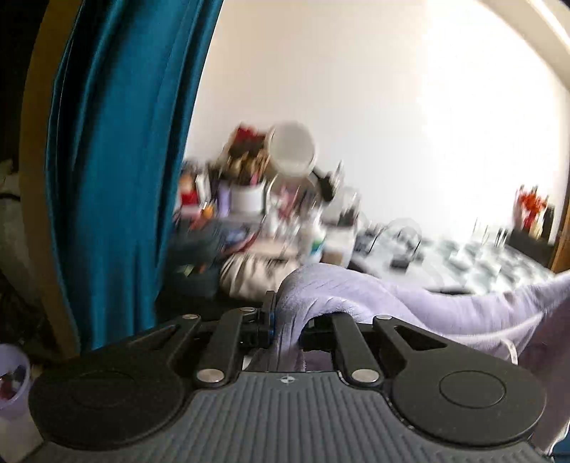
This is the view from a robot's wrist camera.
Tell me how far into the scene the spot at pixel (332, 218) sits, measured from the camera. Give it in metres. I'd estimate 0.995 m.
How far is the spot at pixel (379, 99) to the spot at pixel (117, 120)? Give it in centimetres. It's about 105.5 cm.
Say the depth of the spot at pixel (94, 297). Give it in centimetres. The depth is 41.8 cm.
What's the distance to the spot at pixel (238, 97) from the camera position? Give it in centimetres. Roughly 97.4 cm from the viewpoint.
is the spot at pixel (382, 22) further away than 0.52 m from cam yep
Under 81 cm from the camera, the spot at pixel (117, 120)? yep
